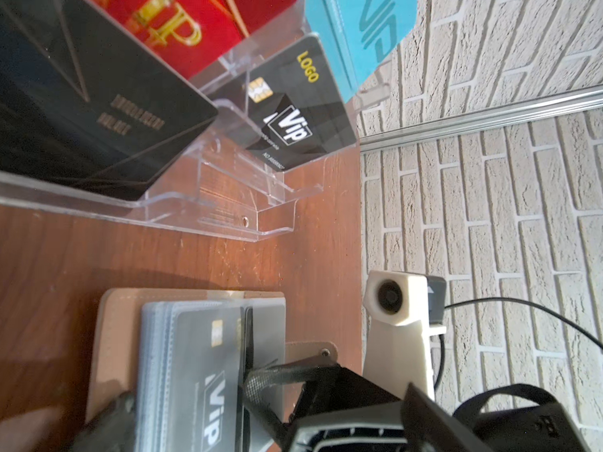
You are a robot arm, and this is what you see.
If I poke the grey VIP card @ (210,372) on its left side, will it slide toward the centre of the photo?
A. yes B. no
A

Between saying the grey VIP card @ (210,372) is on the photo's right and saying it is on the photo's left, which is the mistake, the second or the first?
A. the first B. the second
A

